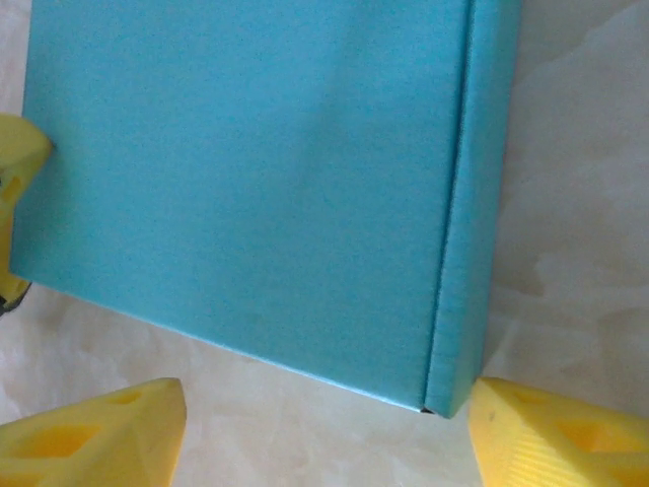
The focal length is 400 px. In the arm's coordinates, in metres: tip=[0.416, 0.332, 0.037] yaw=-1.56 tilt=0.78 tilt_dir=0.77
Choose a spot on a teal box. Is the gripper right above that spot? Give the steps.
Teal box: pixel (267, 185)
Where the gripper would land: (327, 398)
Gap right in the picture ≈ -0.015 m
Gap up in the picture ≈ 0.052 m
Picture right, in the arm's axes = (cos(yaw), sin(yaw)) = (cos(-1.56), sin(-1.56)) = (0.011, -1.000)
Picture up, in the arm's axes = (-sin(yaw), cos(yaw)) = (1.000, 0.011)
Move = gap right × picture right + gap up × picture up = -0.015 × (0.011, -1.000) + 0.052 × (1.000, 0.011) = (0.052, 0.016) m
New position = tip + move = (0.416, 0.332) + (0.052, 0.016) = (0.468, 0.348) m
Length of the move = √(0.052² + 0.016²) = 0.054 m
Lined up (within 0.02 m)? 0.054 ≥ 0.02, so no
